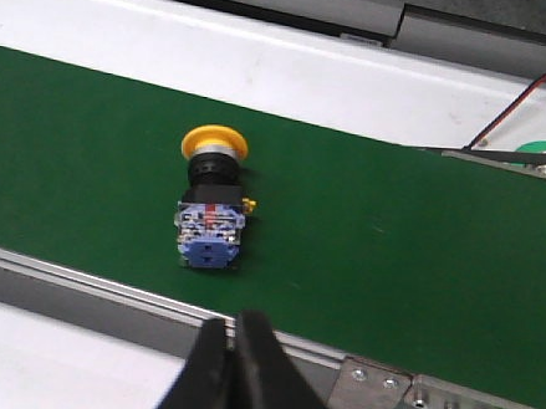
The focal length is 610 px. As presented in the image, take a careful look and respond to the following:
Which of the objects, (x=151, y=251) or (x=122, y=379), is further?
(x=122, y=379)

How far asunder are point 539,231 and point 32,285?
28.2 centimetres

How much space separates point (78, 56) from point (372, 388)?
369 millimetres

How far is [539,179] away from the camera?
363mm

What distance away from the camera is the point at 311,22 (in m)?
0.534

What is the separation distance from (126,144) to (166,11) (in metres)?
0.244

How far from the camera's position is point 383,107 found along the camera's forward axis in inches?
19.59

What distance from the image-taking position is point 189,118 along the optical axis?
0.371 m

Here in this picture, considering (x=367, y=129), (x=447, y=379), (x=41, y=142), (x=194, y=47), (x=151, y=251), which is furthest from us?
(x=194, y=47)

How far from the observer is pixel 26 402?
0.346 metres

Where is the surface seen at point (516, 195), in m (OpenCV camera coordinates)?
(0.137, -0.005, 0.355)

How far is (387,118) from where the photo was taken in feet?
1.609

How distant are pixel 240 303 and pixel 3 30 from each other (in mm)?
374

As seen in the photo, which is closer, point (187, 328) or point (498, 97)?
point (187, 328)

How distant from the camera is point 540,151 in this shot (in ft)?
1.446

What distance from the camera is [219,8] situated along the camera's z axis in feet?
1.799

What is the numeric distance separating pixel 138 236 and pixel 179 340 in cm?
6.5

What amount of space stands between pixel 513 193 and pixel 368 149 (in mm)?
84

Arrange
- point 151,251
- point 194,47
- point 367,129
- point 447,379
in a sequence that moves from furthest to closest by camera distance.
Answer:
1. point 194,47
2. point 367,129
3. point 151,251
4. point 447,379

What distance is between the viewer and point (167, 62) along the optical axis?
515 millimetres

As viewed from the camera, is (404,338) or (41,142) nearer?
(404,338)

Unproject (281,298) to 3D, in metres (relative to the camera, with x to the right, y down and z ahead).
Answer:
(0.004, 0.048, 0.309)

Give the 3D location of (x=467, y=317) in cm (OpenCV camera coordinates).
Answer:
(9.5, 5.6, 30.8)
